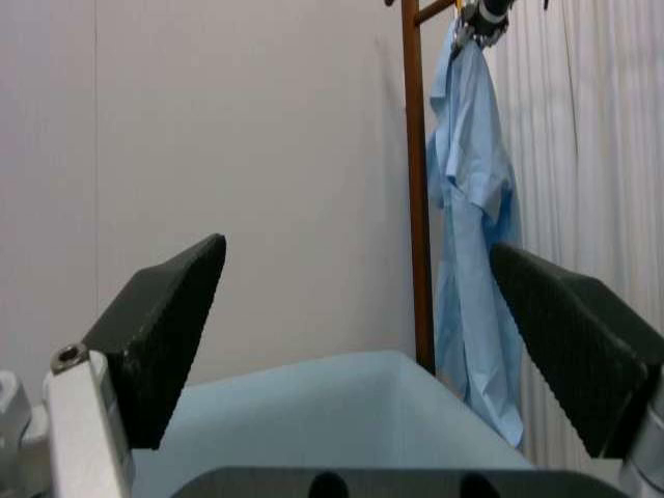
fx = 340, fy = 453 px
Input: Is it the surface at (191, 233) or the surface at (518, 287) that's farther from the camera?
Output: The surface at (191, 233).
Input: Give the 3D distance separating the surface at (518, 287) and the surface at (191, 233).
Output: ~25.9 in.
